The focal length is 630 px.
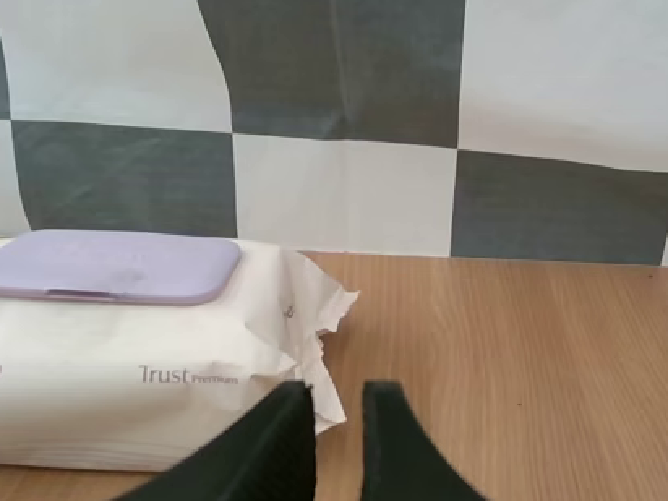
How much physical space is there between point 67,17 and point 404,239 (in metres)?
0.267

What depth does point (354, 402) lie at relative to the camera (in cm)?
33.0

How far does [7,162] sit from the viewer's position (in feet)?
1.567

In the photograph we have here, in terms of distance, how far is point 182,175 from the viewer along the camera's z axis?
46.8 centimetres

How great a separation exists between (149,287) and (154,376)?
0.124 ft

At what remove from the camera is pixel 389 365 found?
0.355 metres

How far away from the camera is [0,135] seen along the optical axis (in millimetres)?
469

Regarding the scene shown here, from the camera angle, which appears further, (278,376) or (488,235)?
(488,235)

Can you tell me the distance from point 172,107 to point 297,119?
8.7 cm

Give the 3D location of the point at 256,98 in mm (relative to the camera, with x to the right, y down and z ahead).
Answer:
(-51, -102, 427)

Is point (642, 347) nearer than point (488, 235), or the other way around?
point (642, 347)

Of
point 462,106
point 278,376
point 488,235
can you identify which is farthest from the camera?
point 488,235

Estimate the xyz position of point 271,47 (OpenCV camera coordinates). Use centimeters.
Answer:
(-3.8, -12.7, 39.6)

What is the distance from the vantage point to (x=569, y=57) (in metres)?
0.364

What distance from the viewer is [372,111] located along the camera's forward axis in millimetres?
413

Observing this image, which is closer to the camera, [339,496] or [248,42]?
[339,496]

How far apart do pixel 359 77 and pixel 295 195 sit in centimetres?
10.4

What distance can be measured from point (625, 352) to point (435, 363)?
11.5cm

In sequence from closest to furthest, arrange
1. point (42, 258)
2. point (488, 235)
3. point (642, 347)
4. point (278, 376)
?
point (278, 376) → point (42, 258) → point (642, 347) → point (488, 235)

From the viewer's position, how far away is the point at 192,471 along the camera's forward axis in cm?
8.0

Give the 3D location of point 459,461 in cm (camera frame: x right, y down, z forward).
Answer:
(5.9, 9.9, 29.3)

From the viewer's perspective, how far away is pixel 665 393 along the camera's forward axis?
1.069 ft

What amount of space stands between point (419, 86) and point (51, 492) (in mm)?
290
